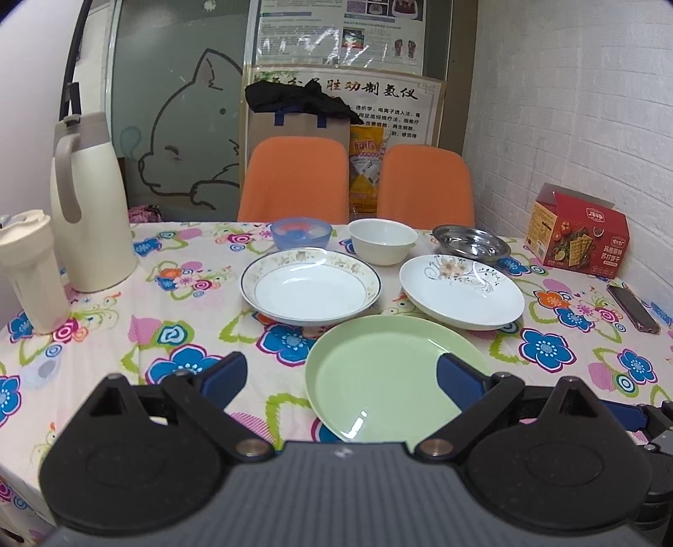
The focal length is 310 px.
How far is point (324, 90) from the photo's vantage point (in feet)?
4.191

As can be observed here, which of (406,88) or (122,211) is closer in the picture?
(122,211)

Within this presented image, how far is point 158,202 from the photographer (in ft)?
4.900

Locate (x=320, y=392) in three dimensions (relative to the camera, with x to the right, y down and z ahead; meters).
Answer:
(-0.024, 0.101, 0.270)

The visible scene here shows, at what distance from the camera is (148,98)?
120.4 cm

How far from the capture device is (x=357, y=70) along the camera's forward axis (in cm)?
123.1

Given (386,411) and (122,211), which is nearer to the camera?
(386,411)

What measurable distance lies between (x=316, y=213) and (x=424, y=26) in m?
1.103

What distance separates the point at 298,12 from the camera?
3.440 ft

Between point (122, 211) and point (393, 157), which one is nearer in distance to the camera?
point (122, 211)

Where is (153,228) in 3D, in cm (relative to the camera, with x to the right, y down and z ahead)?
(-41.7, -11.0, 57.6)

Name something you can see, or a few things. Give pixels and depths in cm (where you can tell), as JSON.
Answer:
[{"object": "flower motif", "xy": [450, 269], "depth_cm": 48.2}, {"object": "cream cup", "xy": [31, 274]}, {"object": "steel bowl", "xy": [471, 244], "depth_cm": 55.8}, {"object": "gold-rimmed white plate", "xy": [312, 286], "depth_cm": 42.5}, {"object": "green plate", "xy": [386, 374], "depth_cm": 29.9}, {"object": "white bowl", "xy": [382, 241]}]

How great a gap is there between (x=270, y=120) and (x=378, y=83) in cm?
54.4

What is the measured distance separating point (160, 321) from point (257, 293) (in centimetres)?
13.0

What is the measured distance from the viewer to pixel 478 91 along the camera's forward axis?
3.936ft

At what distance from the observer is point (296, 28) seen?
1096mm

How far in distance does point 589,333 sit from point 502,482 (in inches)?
18.66

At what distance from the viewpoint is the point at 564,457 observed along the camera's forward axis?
0.154 ft
